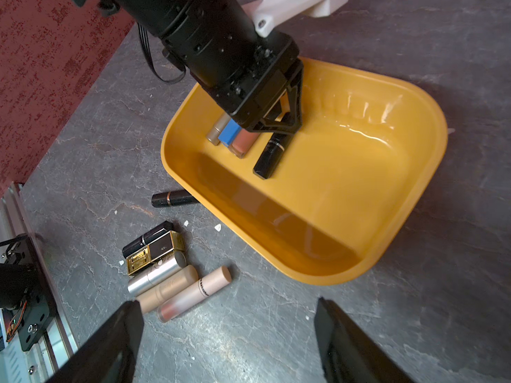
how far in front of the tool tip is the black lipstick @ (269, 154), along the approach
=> around 184 millimeters
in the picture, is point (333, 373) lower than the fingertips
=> yes
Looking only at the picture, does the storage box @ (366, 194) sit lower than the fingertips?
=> no
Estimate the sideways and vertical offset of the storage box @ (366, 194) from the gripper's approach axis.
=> 131 millimeters to the right; 21 millimeters down
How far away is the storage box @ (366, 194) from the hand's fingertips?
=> around 187 millimeters
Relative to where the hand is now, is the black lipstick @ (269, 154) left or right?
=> right
